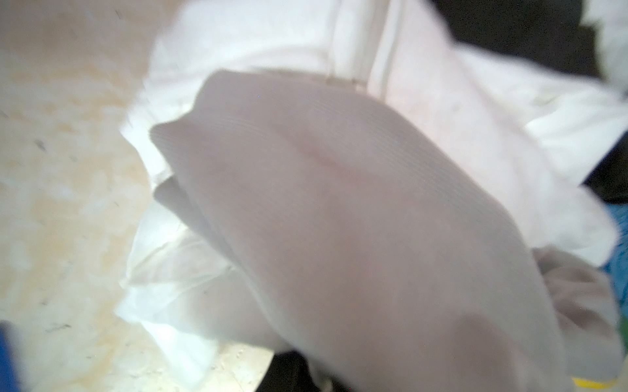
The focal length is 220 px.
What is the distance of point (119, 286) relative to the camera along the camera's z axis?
0.618ft

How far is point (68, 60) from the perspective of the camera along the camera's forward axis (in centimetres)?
22.0

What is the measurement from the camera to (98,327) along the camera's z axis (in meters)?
0.181

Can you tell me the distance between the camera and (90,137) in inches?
8.20

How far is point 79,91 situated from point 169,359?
0.825 ft

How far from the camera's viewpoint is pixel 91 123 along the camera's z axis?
21.1 cm

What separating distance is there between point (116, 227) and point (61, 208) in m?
0.051

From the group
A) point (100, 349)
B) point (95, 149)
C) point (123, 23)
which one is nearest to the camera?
point (100, 349)

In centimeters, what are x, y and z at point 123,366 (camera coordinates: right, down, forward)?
(-15.8, 13.4, 17.8)

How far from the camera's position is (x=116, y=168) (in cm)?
20.5

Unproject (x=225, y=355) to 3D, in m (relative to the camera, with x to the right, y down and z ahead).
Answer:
(-0.077, 0.131, 0.186)

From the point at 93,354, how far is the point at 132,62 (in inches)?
10.03

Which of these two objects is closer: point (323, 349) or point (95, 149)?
point (323, 349)

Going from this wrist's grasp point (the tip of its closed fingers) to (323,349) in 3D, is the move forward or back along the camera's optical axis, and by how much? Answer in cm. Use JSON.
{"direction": "back", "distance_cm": 2.8}

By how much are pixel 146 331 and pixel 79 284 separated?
2.71 inches

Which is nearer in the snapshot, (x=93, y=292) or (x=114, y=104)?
(x=93, y=292)

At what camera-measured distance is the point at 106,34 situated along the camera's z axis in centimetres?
22.9

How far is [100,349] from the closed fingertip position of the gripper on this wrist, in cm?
20.8

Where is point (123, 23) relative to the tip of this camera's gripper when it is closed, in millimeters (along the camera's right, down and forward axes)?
(-206, -218, 139)

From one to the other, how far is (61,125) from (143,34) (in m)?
0.117

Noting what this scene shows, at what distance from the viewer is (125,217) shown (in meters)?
0.198

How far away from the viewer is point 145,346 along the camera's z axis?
0.182m

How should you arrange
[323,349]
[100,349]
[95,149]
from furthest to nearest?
[95,149], [100,349], [323,349]

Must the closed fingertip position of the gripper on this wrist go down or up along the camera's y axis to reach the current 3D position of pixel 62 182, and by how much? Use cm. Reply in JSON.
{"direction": "up", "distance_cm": 5.8}

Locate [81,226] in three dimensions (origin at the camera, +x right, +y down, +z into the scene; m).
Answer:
(-0.209, 0.030, 0.194)

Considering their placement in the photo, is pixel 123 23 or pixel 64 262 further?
pixel 123 23
